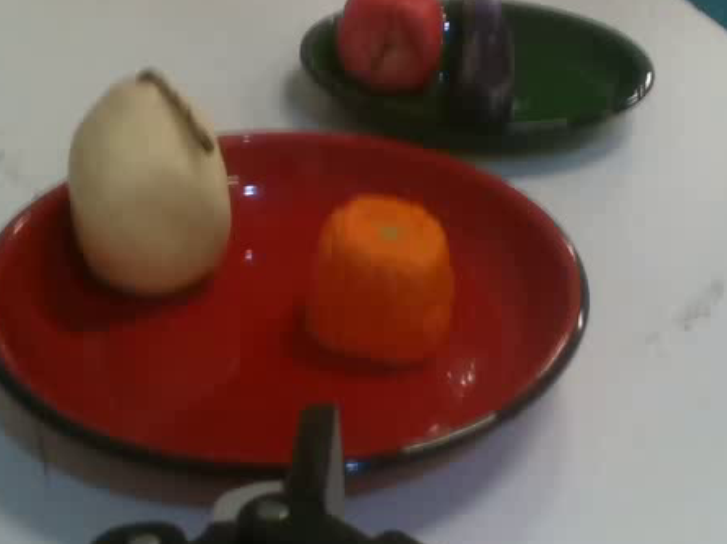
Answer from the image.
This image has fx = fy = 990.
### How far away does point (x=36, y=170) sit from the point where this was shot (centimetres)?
About 53.7 cm from the camera.

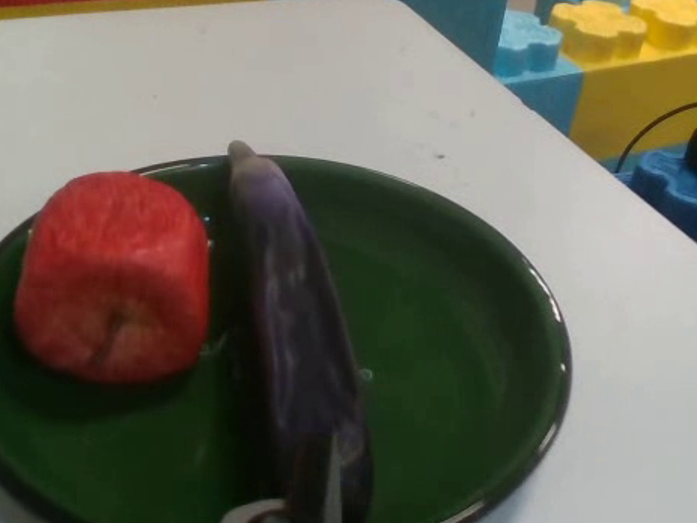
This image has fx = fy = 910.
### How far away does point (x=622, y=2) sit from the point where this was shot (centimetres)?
About 140.4 cm from the camera.

